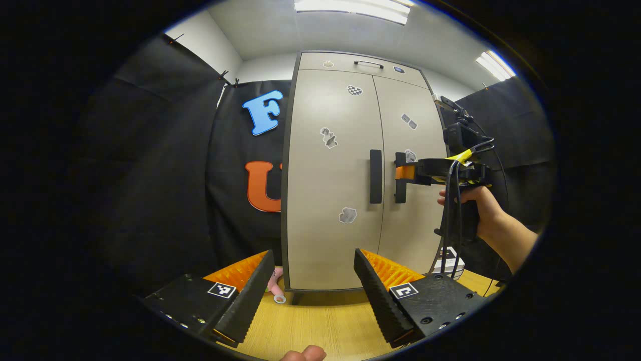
Question: Distance of the beige shoe cabinet at (x=330, y=200) from the lens?
Answer: 38.1 centimetres

Question: How far apart, point to point, are the beige shoe cabinet at (x=330, y=200) and the spot at pixel (x=321, y=103)?
Answer: 29.4 centimetres

Question: quick q: the spot at pixel (x=224, y=104) under 200 centimetres from the cam?
Answer: yes

Question: what is distance of the spot at pixel (x=400, y=290) to the camera
Answer: 6.3 centimetres

